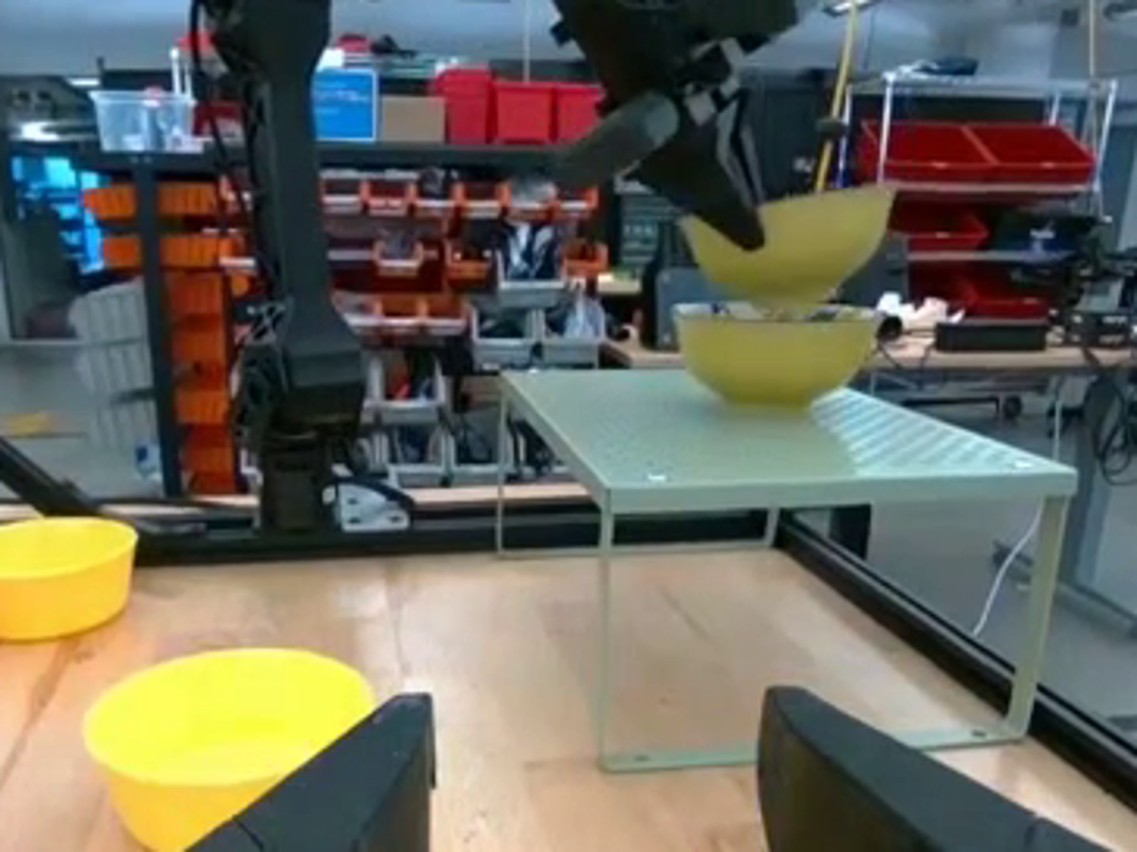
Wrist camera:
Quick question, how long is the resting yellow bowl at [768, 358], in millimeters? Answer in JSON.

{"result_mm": 103}

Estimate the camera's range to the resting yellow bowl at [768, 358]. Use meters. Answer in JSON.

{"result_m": 0.539}

